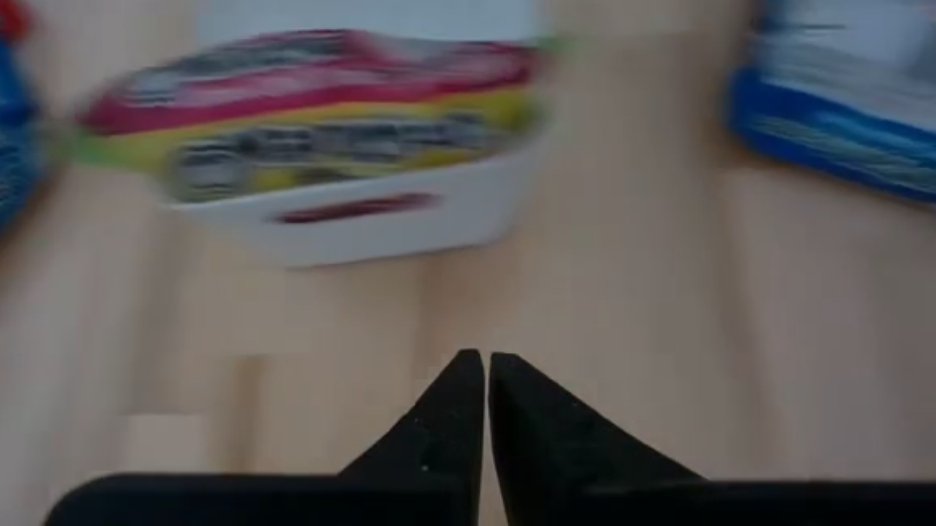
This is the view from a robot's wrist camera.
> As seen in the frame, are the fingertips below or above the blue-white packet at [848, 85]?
Below
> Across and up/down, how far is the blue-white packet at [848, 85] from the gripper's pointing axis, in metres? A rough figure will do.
Right by 0.15 metres and up by 0.06 metres
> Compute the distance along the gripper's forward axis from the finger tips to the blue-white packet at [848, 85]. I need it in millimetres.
122 millimetres
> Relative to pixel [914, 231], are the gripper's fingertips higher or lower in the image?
Lower
